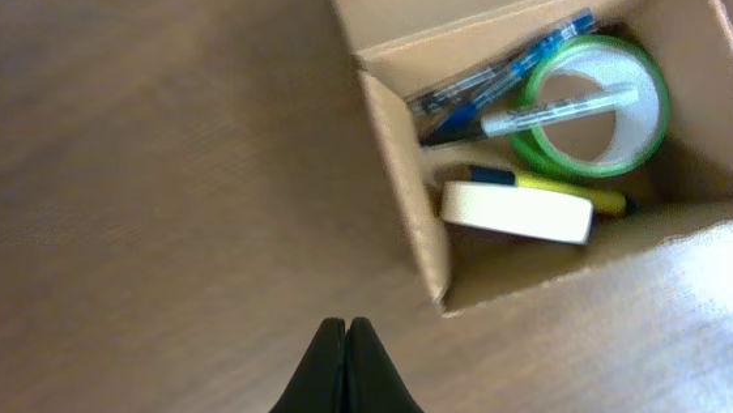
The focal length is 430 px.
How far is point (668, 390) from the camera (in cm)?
30.6
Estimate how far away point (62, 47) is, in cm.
36.2
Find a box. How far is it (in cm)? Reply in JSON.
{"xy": [438, 11], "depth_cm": 25.0}
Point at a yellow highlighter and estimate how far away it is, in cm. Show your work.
Position in the image: (613, 203)
Endpoints: (469, 172), (635, 208)
Apparent size = sqrt((635 - 469)^2 + (208 - 172)^2) = 170 px
True size ≈ 11.9 cm
Depth = focal length * true size / apparent size = 430 * 11.9 / 170 = 30.1 cm
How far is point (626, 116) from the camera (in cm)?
30.1
